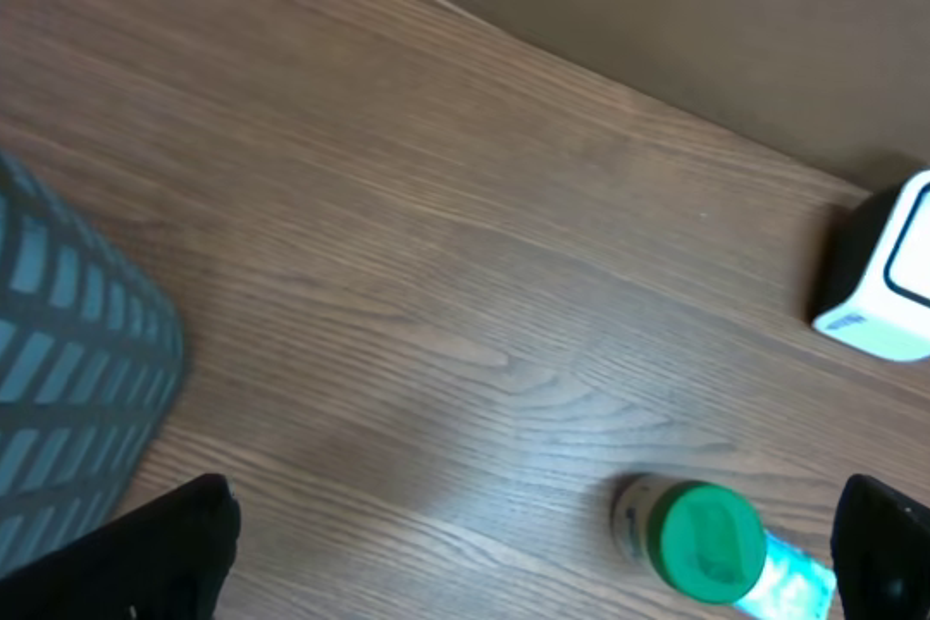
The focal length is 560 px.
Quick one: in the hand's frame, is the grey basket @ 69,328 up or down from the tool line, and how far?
0.024 metres down
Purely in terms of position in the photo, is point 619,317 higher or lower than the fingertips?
higher
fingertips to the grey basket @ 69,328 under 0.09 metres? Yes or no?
no
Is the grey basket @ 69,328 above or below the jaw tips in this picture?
above
